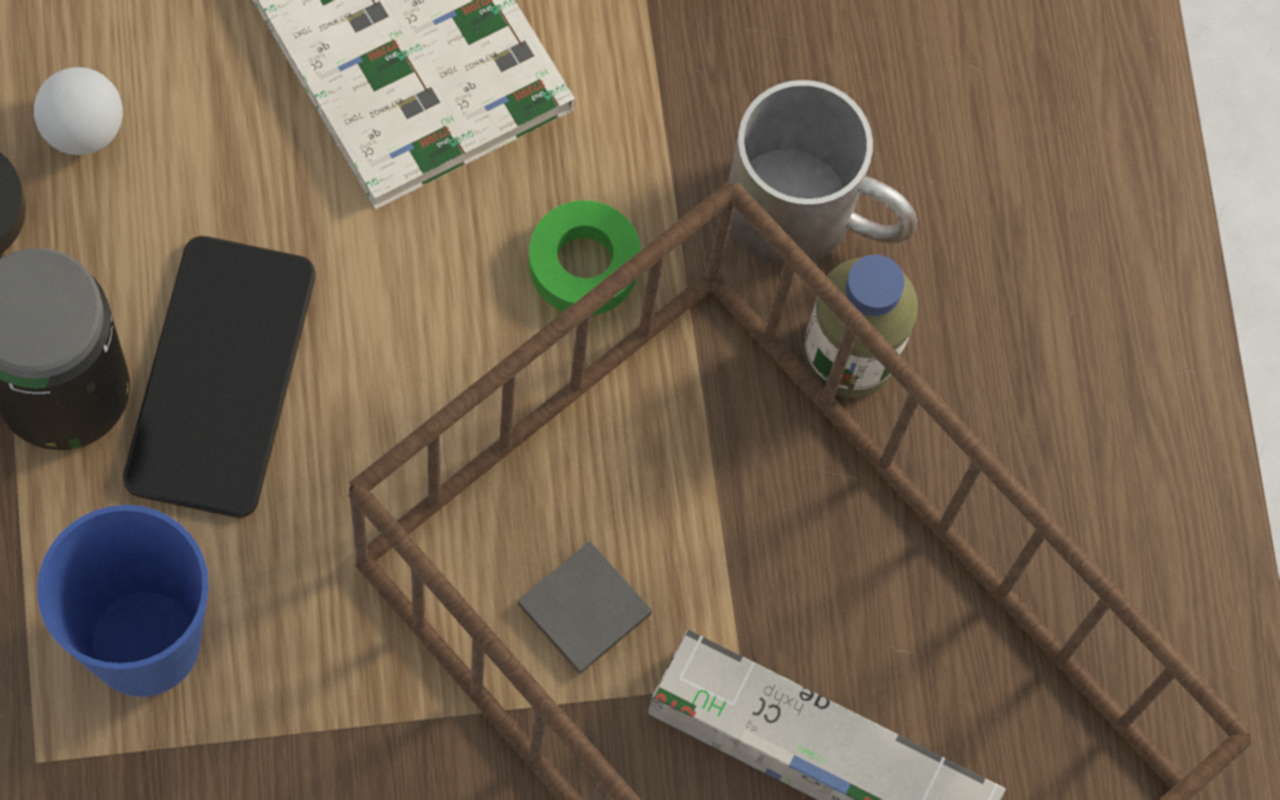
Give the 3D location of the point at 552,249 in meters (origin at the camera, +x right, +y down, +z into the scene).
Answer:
(-0.049, -0.085, 1.721)

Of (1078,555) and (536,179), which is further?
(536,179)

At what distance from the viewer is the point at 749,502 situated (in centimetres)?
170.0

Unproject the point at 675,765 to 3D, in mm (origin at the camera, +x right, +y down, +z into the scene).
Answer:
(19, 197, 1650)

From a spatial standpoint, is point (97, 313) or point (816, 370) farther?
point (816, 370)

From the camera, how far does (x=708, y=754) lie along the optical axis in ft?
5.423

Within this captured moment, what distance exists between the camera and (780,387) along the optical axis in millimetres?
1723

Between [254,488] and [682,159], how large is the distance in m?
0.313

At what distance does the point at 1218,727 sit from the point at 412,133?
0.559 meters

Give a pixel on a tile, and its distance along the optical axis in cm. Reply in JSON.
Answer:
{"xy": [584, 607], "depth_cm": 166.6}

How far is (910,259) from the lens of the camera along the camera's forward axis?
1753 millimetres

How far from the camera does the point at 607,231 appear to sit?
67.97 inches

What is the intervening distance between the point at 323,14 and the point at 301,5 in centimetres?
1.4

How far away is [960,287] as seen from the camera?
1.750 metres

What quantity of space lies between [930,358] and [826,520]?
114 mm

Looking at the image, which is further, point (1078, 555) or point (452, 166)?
point (452, 166)

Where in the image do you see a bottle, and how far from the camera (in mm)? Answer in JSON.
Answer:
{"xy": [878, 306], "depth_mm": 1622}

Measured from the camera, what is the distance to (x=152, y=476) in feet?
5.497

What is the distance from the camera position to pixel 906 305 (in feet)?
5.405
